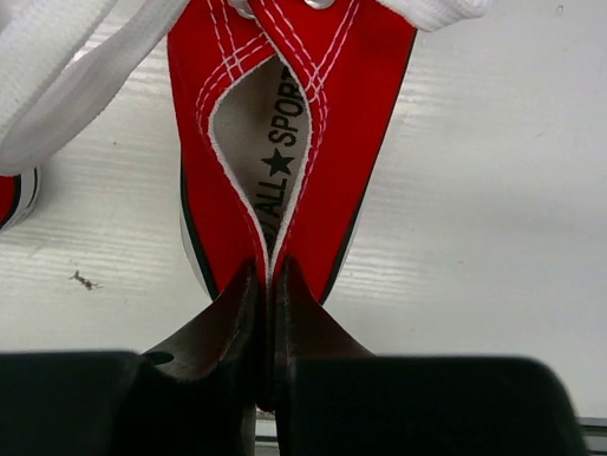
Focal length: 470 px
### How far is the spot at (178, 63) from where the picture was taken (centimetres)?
13.4 cm

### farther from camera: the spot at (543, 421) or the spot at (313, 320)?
the spot at (313, 320)

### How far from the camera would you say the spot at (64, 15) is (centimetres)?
7.8 cm

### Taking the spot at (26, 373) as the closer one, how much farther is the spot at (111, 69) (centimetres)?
6.4 cm

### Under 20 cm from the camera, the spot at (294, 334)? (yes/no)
yes

